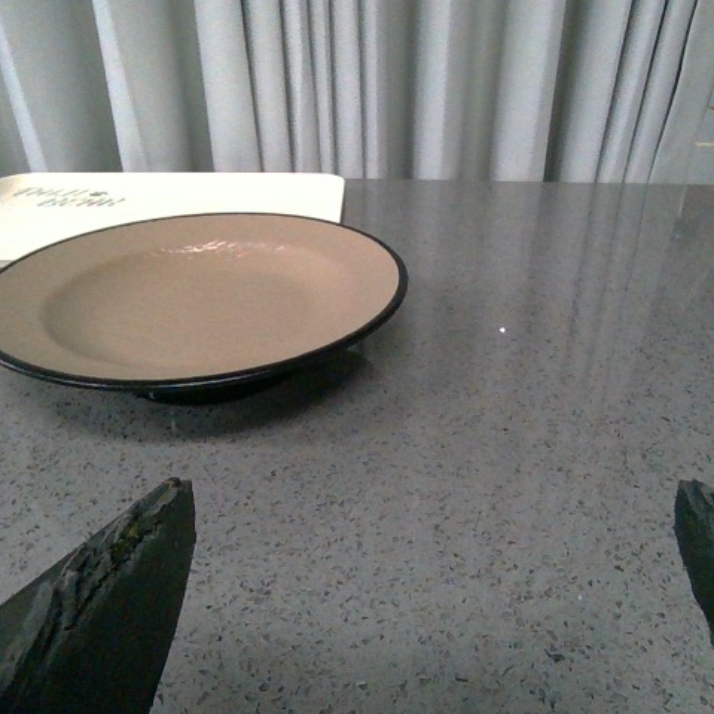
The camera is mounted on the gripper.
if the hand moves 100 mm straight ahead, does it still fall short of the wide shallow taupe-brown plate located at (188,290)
Yes
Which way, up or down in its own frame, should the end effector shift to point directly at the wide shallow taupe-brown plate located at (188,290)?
Down
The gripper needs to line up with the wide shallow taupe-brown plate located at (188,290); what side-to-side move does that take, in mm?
Left: 126 mm
